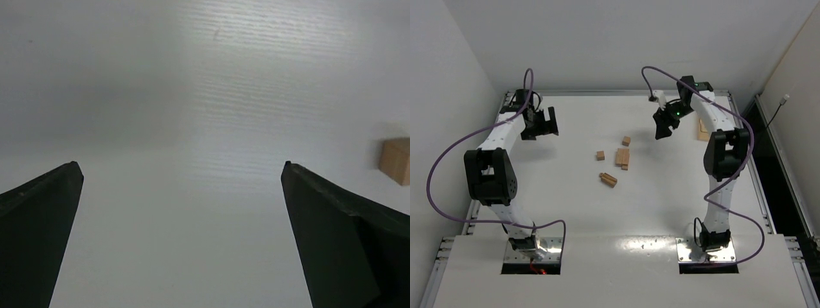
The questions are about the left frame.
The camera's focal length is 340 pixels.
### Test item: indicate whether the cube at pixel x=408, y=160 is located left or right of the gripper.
Right

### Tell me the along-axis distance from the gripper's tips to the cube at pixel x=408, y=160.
71 mm

